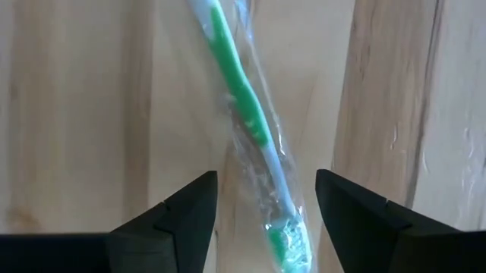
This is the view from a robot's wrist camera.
To point directly at the green toothbrush seen at (244,106), which way does the arm need to shift in the wrist camera view, upward or downward?
a) up
b) down
a)
How far left/right must the TCP travel to sit in line with the green toothbrush seen at (244,106)?
Left 1.2 cm.
Still short of the green toothbrush seen at (244,106) after the jaws advance 2.2 cm straight ahead?
a) Yes
b) No
b)
